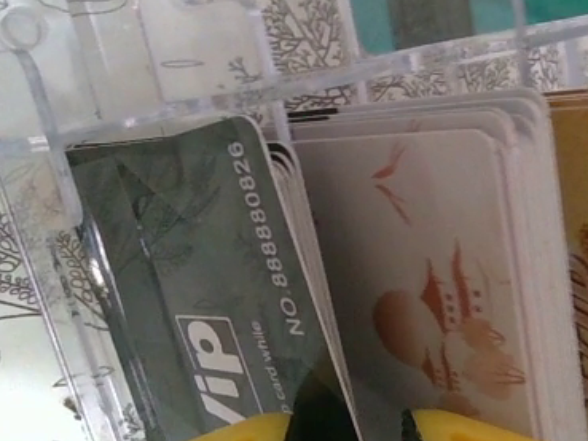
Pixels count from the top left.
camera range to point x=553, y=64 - 19.2 centimeters
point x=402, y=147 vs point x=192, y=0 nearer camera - Point x=402, y=147
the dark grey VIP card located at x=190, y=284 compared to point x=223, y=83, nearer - The dark grey VIP card located at x=190, y=284
